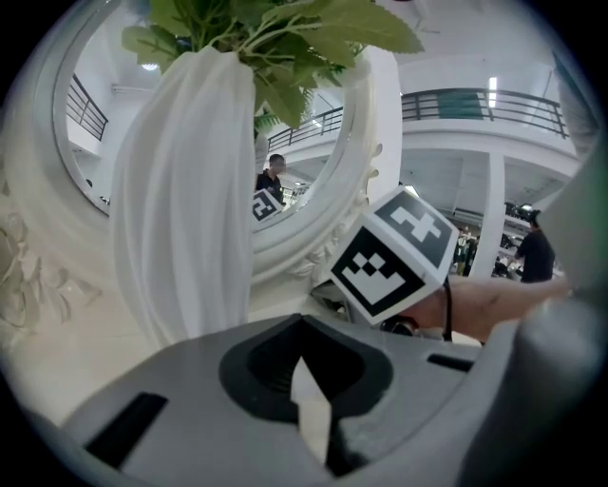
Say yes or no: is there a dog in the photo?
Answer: No, there's no dog.
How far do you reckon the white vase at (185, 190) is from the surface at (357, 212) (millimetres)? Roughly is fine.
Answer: 281
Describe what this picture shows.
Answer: A fisheye view shows leafy greenery in a white pleated vase before an ornate white-framed mirror, with a cube bearing black-and-white markers beside it and a railed balcony in the background.
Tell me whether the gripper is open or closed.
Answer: It's hard to tell, because the gripper's jaws can't be made out clearly in this view.
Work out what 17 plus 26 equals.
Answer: 17 plus 26 equals 43.
